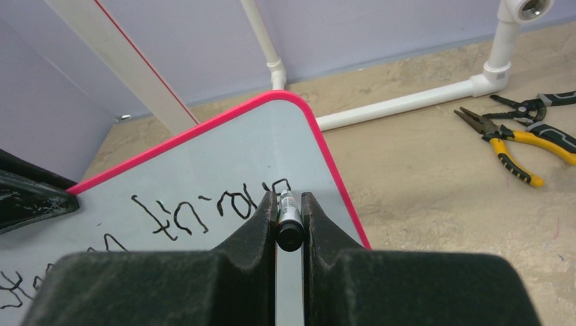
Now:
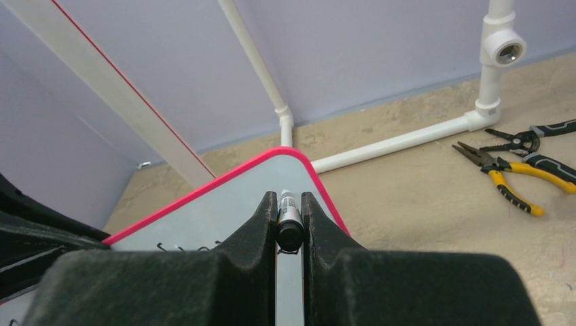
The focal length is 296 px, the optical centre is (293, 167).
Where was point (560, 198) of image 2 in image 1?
[560, 170]
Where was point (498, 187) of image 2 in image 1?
[498, 156]
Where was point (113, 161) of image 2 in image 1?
[89, 112]
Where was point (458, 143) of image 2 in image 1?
[461, 109]
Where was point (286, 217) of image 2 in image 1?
on the gripper
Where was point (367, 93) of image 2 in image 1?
[367, 51]
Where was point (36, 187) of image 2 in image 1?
[0, 135]
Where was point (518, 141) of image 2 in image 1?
[524, 109]
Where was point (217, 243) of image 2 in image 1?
[200, 199]
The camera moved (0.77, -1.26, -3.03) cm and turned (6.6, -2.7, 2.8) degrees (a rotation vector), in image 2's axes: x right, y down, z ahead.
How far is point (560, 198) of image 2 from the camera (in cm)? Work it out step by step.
In image 1: (560, 170)
Lens distortion: small
Corrected for the turn = (560, 170) rotated by (-6.6, 2.7, -2.8) degrees = (589, 191)
Parallax in x = 589 - 560 = 29 px
Pixels from centre = 589 - 293 = 296 px
Depth = (focal length · move right - pixels from centre · move ahead) / parallax = (296 · 0.77 - 296 · (-3.03)) / 29 = (227.92 - (-896.88)) / 29 = 1124.8 / 29 = 38.8 cm
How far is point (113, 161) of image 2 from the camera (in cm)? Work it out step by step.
In image 1: (89, 112)
Lens distortion: small
Corrected for the turn = (89, 112) rotated by (-6.6, 2.7, -2.8) degrees = (110, 157)
Parallax in y = 157 - 161 = -4 px, too small to triangulate
Depth by eye ≈ 86.4 cm
